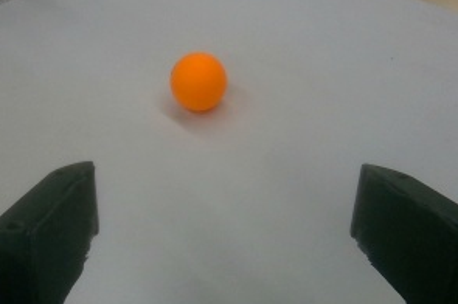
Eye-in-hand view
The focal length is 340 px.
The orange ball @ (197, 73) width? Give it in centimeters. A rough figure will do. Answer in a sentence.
The physical width of the orange ball @ (197, 73) comes out to 4 centimeters.

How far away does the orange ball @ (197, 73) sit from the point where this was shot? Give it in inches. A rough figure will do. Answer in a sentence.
The z-distance from the camera to the orange ball @ (197, 73) is 9 inches.

